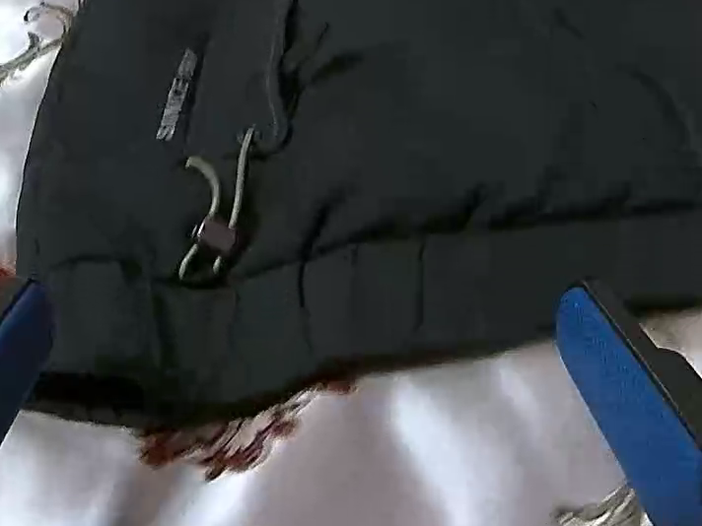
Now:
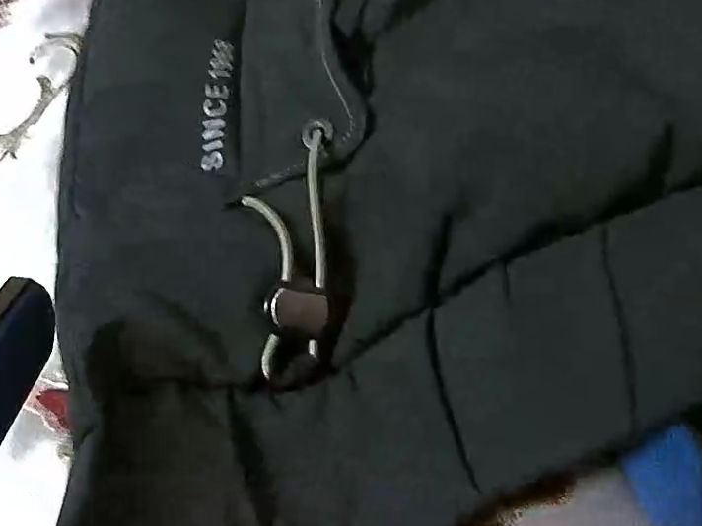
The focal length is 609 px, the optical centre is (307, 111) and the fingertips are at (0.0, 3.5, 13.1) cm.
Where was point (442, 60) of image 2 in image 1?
[351, 109]
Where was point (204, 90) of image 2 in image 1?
[170, 82]
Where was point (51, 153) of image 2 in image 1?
[33, 94]
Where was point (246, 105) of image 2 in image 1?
[199, 103]
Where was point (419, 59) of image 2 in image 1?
[335, 104]
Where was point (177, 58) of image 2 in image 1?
[151, 56]
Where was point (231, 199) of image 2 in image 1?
[177, 160]
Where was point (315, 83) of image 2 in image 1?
[256, 99]
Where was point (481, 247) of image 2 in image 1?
[344, 229]
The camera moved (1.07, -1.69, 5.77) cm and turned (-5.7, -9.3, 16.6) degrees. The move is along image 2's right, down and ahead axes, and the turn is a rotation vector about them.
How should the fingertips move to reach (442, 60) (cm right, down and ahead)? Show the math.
In image 1: (351, 109)
Lens distortion: small
Without the rotation = (351, 109) rotated by (5.7, 9.3, -16.6) degrees = (440, 21)
Parallax in y = 21 - 60 = -39 px
Pixels from centre = 21 - 111 = -90 px
Depth = (focal length · move down - pixels from centre · move ahead) / parallax = (609 · (-1.69) - (-90) · 5.77) / (-39) = (-1029.21 - (-519.3)) / (-39) = -509.91 / (-39) = 13.1 cm
Right of the camera = (x - centre x) · depth / focal length = (442 - 307) · 13.1 / 609 = 2.9 cm
Down from the camera = (y - centre y) · depth / focal length = (60 - 111) · 13.1 / 609 = -1.1 cm
Offset = (right, down, depth) - fingertips = (2.9, -1.1, 13.1) - (0.0, 3.5, 13.1) = (2.9, -4.6, 0.0) cm
Between the fingers? no
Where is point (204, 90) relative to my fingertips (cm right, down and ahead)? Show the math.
In image 1: (170, 82)
Lens distortion: small
Without the rotation = (170, 82) rotated by (5.7, 9.3, -16.6) degrees = (258, 49)
Parallax in x = 258 - 204 = 54 px
Pixels from centre = 258 - 307 = -49 px
Depth = (focal length · move right - pixels from centre · move ahead) / parallax = (609 · 1.07 - (-49) · 5.77) / 54 = (651.63 - (-282.73)) / 54 = 934.36 / 54 = 17.3 cm
Right of the camera = (x - centre x) · depth / focal length = (204 - 307) · 17.3 / 609 = -2.9 cm
Down from the camera = (y - centre y) · depth / focal length = (90 - 111) · 17.3 / 609 = -0.6 cm
Offset = (right, down, depth) - fingertips = (-2.9, -0.6, 17.3) - (0.0, 3.5, 13.1) = (-2.9, -4.1, 4.2) cm
Between the fingers? no
